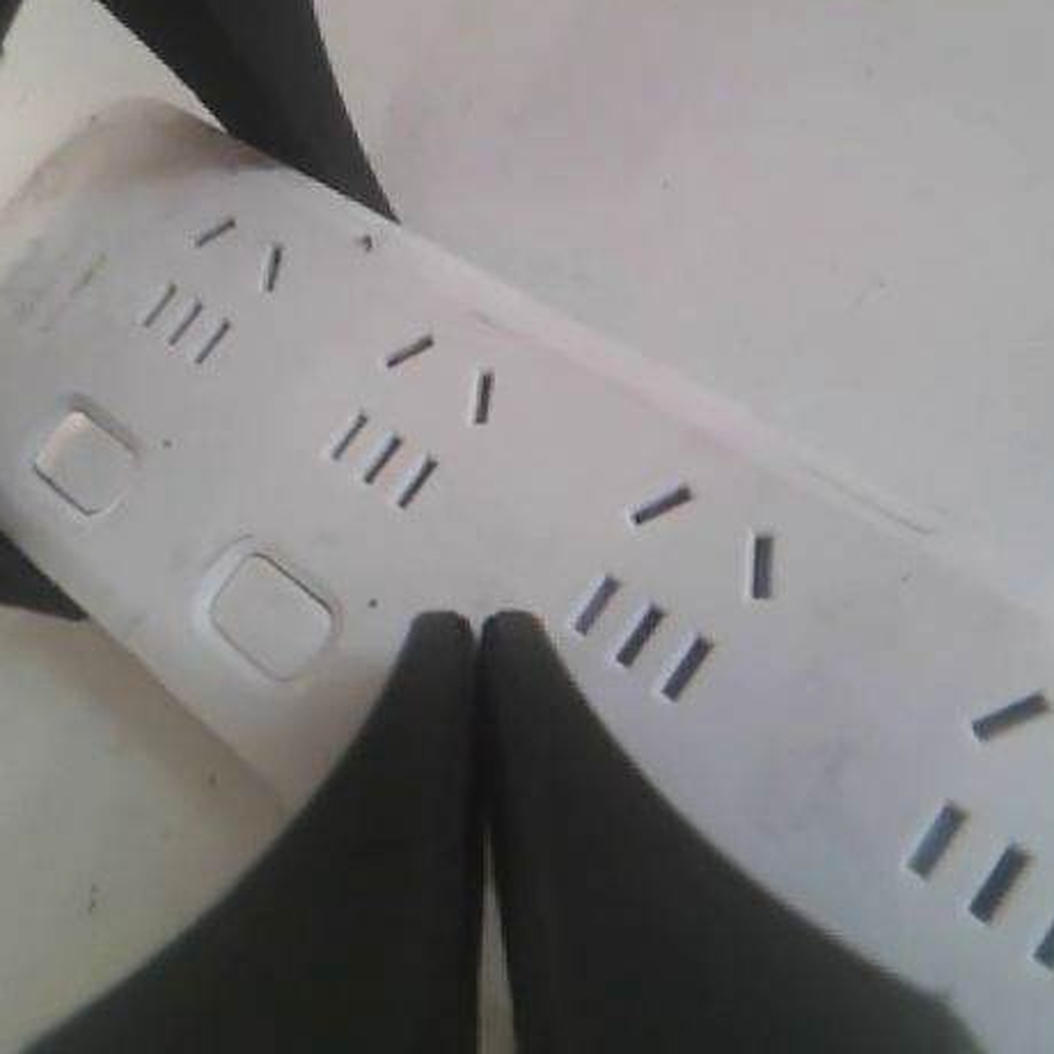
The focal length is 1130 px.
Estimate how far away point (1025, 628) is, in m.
0.11
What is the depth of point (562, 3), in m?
0.20
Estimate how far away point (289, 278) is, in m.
0.15
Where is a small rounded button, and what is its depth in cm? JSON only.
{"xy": [271, 617], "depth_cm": 13.0}
